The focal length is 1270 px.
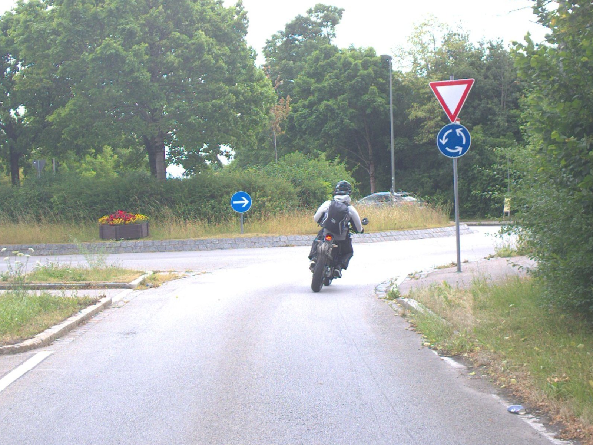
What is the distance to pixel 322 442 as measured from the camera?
803 cm

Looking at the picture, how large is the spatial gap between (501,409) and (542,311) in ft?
18.5

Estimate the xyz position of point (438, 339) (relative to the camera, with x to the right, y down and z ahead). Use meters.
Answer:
(1.47, 1.20, 13.17)

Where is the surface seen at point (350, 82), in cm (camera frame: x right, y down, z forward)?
(278, -716, 6541)

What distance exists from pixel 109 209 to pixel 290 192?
5592mm

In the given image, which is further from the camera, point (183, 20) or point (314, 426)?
point (183, 20)

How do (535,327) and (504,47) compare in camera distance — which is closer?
(535,327)

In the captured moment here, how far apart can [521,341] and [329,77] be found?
5610 cm

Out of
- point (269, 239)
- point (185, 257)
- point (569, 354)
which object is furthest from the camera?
point (269, 239)

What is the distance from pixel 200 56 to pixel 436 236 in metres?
8.75

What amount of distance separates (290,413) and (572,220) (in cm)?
514

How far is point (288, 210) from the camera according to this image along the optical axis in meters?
38.7

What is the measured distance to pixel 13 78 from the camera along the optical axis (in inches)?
1719

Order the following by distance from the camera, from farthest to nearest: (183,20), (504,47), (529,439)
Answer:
(504,47) → (183,20) → (529,439)

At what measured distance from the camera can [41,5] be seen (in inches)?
1764

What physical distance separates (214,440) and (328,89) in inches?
2311

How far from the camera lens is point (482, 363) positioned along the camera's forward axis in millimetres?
11635

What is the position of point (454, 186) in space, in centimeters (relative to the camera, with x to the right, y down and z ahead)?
(807, -183, 6484)

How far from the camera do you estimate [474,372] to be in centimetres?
1132

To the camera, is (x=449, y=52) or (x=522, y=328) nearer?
(x=522, y=328)

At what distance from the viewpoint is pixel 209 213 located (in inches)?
1486

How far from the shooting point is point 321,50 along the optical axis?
78.4 m

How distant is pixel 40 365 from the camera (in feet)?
37.3
